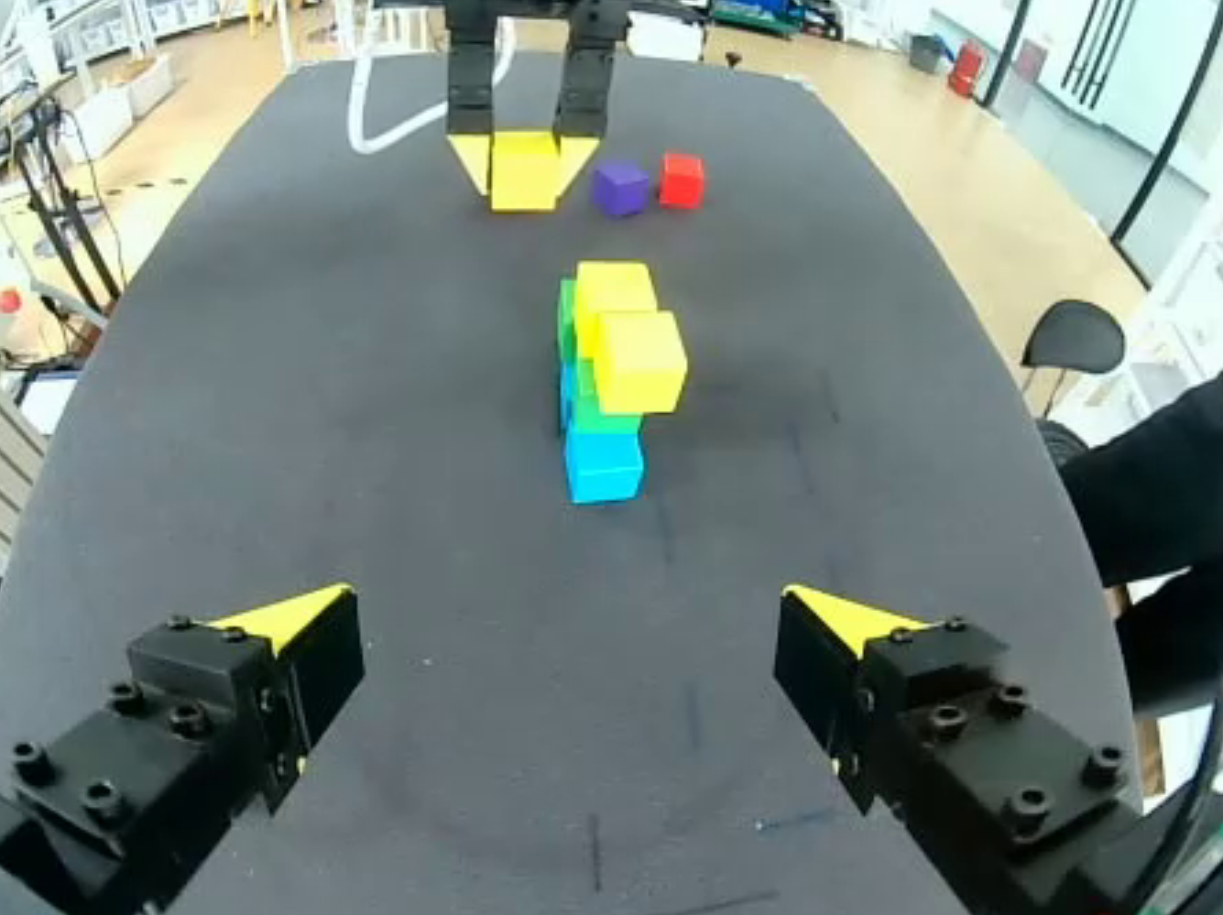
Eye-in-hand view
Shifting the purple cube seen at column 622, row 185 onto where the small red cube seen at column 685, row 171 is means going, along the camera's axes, 4.9 cm right, 1.8 cm up and 1.5 cm forward.
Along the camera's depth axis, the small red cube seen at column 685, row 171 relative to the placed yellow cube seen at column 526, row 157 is farther.
